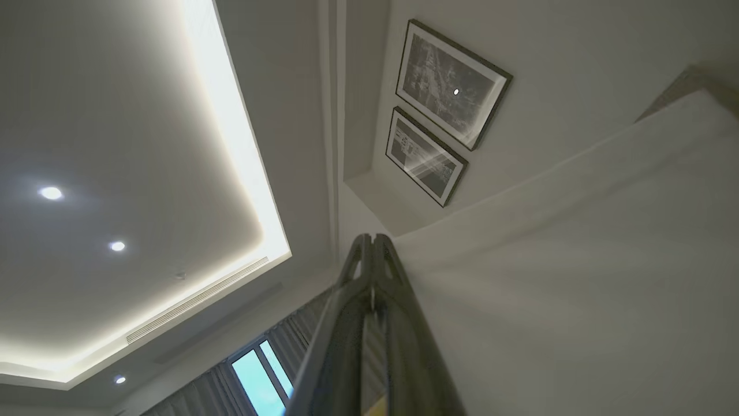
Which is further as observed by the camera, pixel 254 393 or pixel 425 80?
pixel 254 393

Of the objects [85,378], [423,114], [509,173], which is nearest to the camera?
[509,173]

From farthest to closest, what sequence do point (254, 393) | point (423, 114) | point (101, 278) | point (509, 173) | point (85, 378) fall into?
1. point (254, 393)
2. point (85, 378)
3. point (101, 278)
4. point (423, 114)
5. point (509, 173)

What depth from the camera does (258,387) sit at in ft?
10.390

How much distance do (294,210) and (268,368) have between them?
79.82 inches

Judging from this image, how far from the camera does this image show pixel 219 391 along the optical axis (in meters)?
3.025

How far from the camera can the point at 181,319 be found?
2.532 m

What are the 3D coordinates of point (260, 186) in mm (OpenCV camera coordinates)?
(-870, -272, 2246)

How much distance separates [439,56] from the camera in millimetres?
1379

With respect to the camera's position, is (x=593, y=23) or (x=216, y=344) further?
(x=216, y=344)

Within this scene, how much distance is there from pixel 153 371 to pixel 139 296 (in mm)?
1305

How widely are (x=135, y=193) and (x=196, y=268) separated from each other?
0.971 metres

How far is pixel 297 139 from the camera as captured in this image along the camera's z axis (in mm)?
2052

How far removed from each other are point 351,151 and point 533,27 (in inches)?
52.56

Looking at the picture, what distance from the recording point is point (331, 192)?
2.608 meters

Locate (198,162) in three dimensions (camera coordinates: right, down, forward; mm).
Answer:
(-1096, -372, 1796)

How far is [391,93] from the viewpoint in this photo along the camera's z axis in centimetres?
178.4

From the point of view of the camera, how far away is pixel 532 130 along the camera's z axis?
119.5 cm

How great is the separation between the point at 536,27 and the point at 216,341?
12.742 feet

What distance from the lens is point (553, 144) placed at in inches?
45.38

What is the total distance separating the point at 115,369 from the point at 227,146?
244.6 centimetres

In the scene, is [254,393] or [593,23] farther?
[254,393]

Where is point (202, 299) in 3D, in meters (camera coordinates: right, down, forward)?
(-1.555, 0.735, 2.597)
